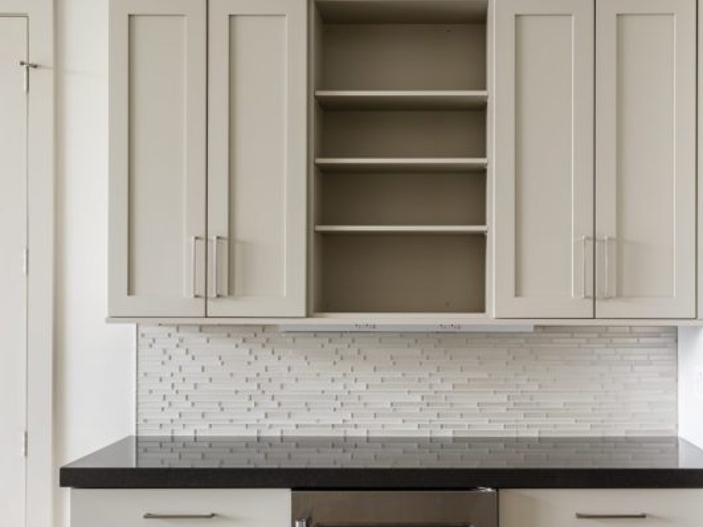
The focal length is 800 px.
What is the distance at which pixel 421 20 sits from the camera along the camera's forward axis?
112 inches

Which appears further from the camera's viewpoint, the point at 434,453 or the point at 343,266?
the point at 343,266

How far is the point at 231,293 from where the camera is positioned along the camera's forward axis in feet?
8.38

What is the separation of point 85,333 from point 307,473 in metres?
1.11

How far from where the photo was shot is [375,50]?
9.58 feet

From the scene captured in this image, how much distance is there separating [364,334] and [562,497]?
3.12ft

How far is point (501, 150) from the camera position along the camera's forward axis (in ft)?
8.17

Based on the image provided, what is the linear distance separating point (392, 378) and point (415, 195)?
0.67 meters

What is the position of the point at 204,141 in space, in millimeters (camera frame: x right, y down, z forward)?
(-457, -384, 2587)

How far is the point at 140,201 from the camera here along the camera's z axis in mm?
2607

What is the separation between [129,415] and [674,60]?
2.20 metres

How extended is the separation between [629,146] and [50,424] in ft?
7.13

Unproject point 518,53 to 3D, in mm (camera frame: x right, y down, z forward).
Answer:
(531, -662, 2509)

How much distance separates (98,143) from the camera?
2924 millimetres

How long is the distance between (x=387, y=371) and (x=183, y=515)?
2.90ft

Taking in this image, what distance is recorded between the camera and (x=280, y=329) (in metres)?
2.86

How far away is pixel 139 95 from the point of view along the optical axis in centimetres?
263

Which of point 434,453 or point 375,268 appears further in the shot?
point 375,268

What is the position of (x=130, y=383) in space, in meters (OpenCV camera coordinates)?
(-0.78, 0.43, 2.90)

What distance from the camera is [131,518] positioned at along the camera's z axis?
7.57 feet
